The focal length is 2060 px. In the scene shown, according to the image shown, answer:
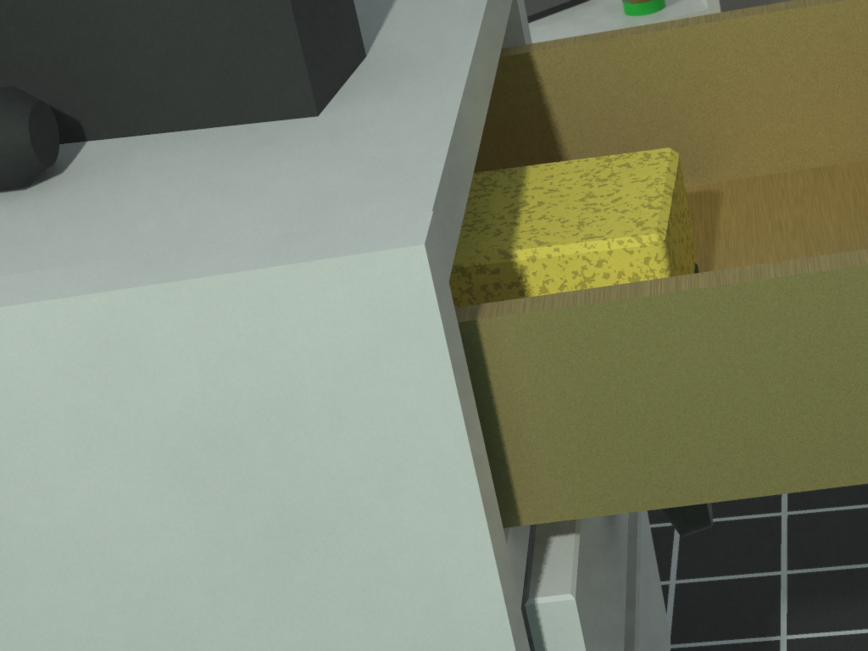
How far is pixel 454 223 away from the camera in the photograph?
46.2 centimetres

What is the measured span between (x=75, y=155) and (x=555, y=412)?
144mm

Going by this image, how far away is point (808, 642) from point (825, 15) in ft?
1.167

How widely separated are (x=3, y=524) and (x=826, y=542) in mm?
561

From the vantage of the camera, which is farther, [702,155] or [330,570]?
[702,155]

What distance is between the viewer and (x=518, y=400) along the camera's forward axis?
1.520ft

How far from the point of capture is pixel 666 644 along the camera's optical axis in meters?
0.699

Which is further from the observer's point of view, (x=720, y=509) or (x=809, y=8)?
(x=720, y=509)

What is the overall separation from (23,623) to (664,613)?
29.7 centimetres

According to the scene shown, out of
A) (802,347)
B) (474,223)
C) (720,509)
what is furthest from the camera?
(720,509)

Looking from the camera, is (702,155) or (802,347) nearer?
(802,347)

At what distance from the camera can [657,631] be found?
2.207ft

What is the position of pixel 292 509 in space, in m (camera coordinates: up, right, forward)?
(-0.040, -0.031, 0.449)

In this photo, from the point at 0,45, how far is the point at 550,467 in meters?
0.178

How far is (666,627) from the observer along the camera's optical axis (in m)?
0.708

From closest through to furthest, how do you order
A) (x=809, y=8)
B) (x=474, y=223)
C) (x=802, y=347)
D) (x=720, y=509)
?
(x=802, y=347), (x=474, y=223), (x=809, y=8), (x=720, y=509)

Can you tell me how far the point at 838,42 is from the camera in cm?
60.9

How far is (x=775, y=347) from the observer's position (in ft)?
1.480

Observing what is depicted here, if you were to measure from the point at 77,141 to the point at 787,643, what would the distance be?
18.28 inches

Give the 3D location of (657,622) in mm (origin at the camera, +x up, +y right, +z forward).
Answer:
(-98, 73, 677)

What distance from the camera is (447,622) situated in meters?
0.458

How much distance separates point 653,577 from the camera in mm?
688

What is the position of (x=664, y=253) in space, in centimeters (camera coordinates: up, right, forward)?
(1.8, 5.7, 50.6)
